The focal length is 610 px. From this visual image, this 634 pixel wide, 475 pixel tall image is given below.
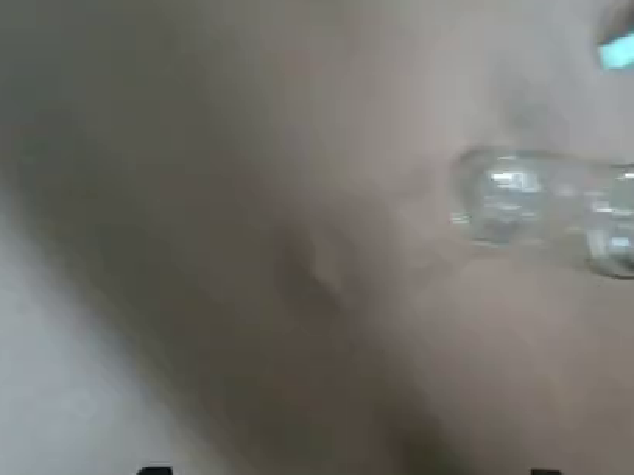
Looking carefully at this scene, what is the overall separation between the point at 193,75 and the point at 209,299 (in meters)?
0.144

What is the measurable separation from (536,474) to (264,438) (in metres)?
0.341

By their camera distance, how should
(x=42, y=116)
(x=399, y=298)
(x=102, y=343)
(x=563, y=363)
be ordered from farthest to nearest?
(x=563, y=363) → (x=399, y=298) → (x=102, y=343) → (x=42, y=116)

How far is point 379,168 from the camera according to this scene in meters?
0.443

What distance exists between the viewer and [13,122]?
1.207 ft

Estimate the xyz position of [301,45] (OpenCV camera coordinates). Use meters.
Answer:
(-0.009, -0.126, 0.414)

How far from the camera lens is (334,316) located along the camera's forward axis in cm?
44.8

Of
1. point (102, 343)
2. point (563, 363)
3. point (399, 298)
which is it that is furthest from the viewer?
point (563, 363)

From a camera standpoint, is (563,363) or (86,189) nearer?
(86,189)

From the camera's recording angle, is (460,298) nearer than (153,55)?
No

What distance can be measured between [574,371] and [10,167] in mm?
476

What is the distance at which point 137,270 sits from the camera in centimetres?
40.0

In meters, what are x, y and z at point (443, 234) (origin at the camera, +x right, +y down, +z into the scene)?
(0.099, -0.002, 0.469)

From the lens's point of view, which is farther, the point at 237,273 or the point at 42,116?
the point at 237,273

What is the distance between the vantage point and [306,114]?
0.421m

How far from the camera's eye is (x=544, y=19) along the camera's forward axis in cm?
47.1

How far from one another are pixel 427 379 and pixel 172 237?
0.756 ft

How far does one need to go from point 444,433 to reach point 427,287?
13.2cm

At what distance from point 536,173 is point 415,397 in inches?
7.95

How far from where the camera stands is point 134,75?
385 mm

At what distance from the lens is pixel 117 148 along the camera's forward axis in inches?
15.22

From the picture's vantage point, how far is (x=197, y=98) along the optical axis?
398 mm

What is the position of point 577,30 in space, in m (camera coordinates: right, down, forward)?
(0.212, -0.169, 0.482)
